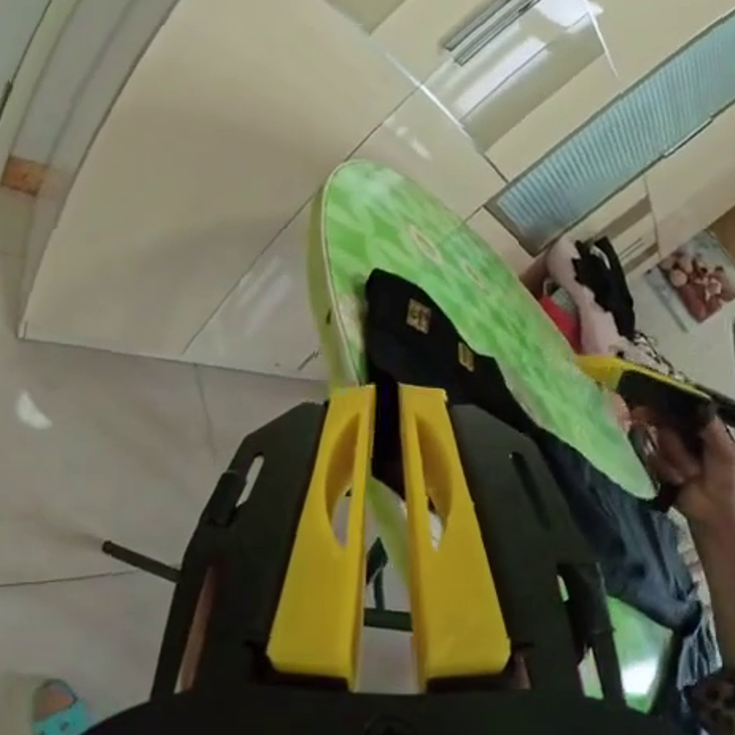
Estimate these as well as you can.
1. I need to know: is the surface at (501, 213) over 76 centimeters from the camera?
Yes.
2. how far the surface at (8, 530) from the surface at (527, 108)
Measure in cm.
My estimate is 129.4 centimeters.
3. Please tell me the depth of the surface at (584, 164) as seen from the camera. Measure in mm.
1086 millimeters.
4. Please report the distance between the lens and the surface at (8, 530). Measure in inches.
Around 23.0 inches.
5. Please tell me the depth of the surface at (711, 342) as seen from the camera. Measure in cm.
It's 194.1 centimeters away.
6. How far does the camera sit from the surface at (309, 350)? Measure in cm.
About 132.1 centimeters.
